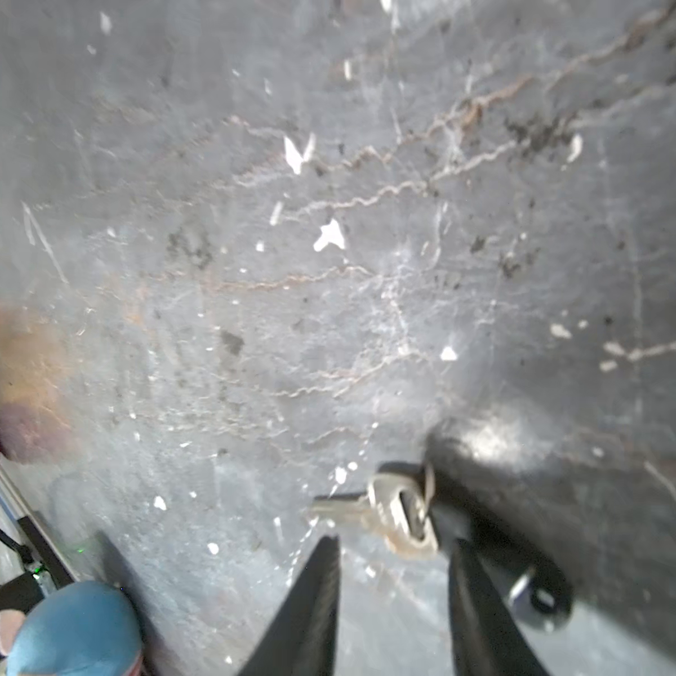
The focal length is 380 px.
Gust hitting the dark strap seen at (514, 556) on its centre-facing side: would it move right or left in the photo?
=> right
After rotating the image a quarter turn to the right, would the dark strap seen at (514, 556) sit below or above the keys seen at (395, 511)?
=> below
